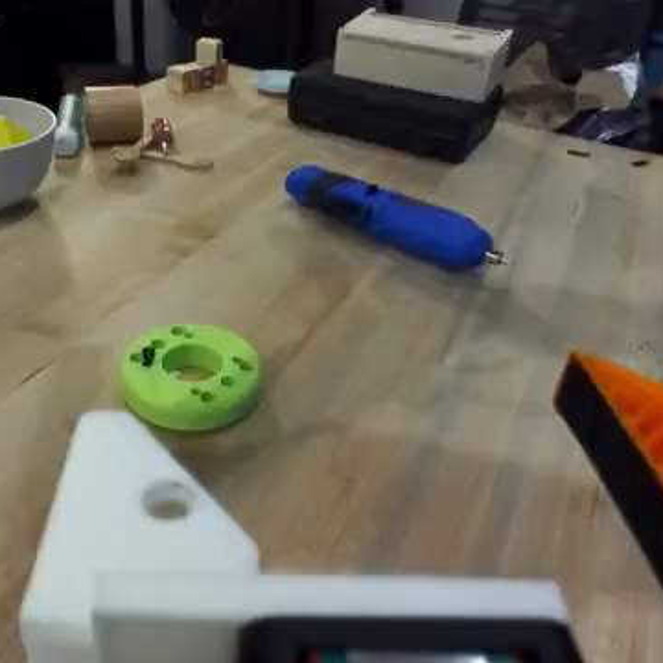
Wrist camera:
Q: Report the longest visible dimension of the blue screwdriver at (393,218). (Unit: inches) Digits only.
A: 8.4
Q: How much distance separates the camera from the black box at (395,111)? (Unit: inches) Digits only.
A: 30.4
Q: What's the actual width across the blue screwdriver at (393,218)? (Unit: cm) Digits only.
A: 4.4
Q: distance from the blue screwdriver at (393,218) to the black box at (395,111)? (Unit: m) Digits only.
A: 0.253
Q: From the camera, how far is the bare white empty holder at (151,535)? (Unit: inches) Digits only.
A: 5.0
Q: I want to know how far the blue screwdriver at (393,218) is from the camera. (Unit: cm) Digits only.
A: 57.8
